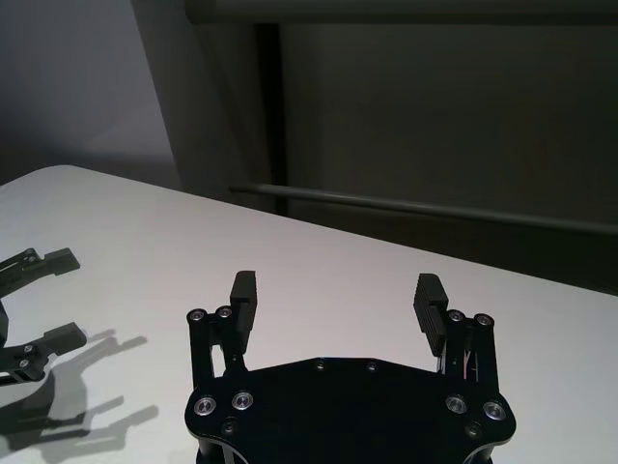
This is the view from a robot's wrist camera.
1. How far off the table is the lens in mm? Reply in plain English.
The camera is at 295 mm.
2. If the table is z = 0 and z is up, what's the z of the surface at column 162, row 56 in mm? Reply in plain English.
It's 172 mm up.
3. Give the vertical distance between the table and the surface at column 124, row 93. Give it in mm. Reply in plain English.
It's 126 mm up.
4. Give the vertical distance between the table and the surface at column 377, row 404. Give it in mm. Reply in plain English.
It's 195 mm up.
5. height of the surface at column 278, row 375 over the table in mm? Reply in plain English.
Its height is 195 mm.
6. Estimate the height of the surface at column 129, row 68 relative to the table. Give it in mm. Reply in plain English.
Its height is 163 mm.
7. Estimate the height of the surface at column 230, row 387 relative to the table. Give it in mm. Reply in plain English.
Its height is 197 mm.
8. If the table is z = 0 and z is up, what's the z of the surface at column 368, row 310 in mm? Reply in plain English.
Its height is 0 mm.
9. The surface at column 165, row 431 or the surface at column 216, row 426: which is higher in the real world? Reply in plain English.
It's the surface at column 216, row 426.
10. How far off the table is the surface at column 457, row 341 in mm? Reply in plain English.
Its height is 177 mm.
